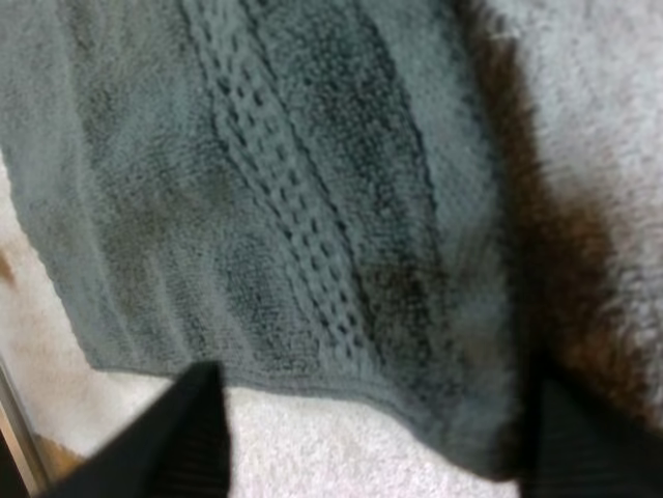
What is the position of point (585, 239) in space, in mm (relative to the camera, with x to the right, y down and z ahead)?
(39, -3, 101)

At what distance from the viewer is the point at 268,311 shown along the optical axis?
169 mm

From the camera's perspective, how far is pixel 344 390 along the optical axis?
15.5 centimetres

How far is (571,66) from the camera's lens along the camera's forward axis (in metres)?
0.093

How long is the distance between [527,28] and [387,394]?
0.079m

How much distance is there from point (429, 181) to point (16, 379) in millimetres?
560

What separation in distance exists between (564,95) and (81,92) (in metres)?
0.171

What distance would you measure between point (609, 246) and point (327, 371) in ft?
0.265

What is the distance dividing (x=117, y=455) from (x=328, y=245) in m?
0.066

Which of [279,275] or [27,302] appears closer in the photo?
[279,275]

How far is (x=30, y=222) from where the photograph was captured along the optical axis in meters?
0.325

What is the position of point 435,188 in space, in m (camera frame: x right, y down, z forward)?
(0.017, -0.012, 0.111)

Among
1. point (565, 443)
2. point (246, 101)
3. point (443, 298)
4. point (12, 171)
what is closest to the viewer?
point (565, 443)

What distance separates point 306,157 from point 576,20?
61mm

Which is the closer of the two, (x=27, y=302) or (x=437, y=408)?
(x=437, y=408)

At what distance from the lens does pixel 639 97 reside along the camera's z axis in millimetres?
88

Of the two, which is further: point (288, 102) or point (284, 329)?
point (284, 329)

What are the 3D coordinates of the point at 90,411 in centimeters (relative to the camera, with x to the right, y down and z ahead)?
(-15.3, 9.4, 39.3)

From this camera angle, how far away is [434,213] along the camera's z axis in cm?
11.3

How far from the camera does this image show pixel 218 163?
0.516 ft

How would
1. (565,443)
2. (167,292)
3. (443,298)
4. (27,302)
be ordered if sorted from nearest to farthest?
(565,443) < (443,298) < (167,292) < (27,302)

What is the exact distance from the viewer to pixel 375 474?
0.171m

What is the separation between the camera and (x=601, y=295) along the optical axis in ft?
0.334
